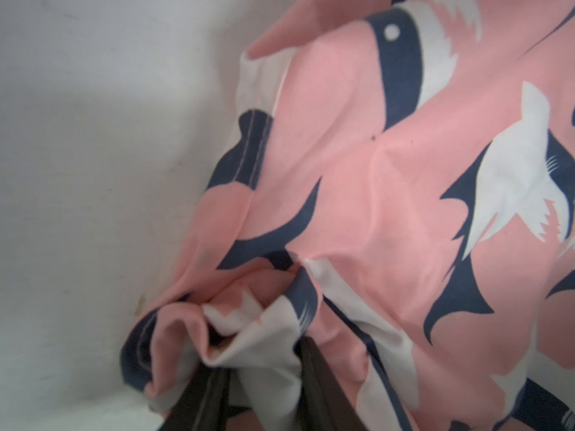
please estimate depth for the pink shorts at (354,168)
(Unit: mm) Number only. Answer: 94
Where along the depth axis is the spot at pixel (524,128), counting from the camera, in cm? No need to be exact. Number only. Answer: 14
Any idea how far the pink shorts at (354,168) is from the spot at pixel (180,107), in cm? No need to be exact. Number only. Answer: 7
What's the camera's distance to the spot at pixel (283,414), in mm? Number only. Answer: 75
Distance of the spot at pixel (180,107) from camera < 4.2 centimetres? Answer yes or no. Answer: no
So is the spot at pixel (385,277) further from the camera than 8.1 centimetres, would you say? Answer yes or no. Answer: yes
